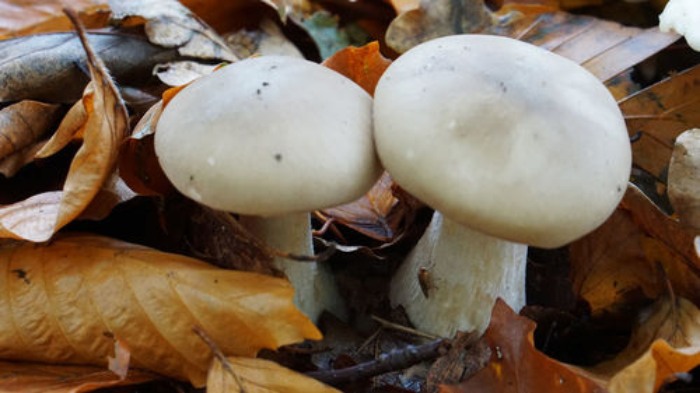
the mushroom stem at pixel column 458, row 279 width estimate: 3 centimeters
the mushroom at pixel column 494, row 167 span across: 6 centimeters
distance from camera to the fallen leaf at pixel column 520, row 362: 24 centimeters
